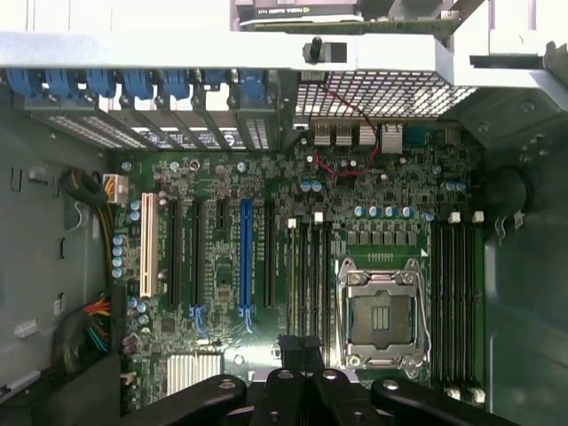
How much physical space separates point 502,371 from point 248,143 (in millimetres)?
275

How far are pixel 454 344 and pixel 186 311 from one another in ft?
0.77

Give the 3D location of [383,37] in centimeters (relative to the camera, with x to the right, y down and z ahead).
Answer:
(4.5, -8.1, 15.6)

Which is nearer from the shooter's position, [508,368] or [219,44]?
[219,44]

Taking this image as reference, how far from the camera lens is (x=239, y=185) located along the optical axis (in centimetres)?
30.6

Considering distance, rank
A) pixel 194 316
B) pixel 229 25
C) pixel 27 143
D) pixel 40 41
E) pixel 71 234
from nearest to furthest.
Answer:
pixel 40 41 < pixel 27 143 < pixel 71 234 < pixel 194 316 < pixel 229 25

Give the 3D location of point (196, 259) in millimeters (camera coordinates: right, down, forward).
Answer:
(-74, 36, 297)

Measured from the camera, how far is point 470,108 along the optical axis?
0.24 metres

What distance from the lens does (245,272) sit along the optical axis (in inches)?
11.60

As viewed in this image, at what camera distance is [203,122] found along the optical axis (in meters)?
0.23

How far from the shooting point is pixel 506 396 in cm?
27.5

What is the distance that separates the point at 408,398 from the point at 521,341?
0.735 ft

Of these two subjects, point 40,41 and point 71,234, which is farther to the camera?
point 71,234

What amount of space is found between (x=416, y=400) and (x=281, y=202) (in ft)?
0.74

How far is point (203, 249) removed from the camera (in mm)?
302

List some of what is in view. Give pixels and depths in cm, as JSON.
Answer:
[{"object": "socket", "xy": [383, 316], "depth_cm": 30.0}]

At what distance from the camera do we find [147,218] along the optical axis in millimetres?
292

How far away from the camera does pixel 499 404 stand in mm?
284
